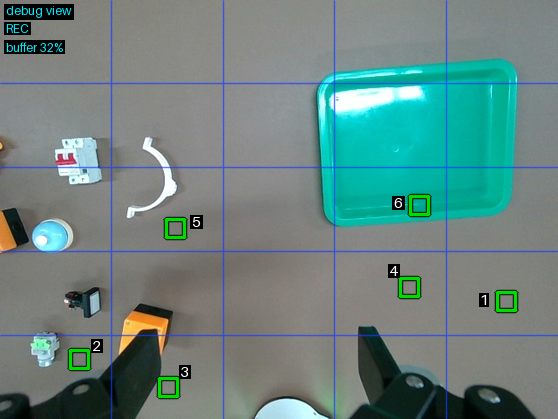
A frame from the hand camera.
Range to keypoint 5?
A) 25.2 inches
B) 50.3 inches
A
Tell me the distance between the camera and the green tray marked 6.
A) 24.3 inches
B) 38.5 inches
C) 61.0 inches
A
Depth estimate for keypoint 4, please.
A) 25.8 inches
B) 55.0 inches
A
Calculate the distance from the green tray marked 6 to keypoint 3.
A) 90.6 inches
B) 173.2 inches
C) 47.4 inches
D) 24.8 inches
D
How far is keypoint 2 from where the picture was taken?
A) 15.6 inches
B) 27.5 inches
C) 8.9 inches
B
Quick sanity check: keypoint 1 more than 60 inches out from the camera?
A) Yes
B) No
B
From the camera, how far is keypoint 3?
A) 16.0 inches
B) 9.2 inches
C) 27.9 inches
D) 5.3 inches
C
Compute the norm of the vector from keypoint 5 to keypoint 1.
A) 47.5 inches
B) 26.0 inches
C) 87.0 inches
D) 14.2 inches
B
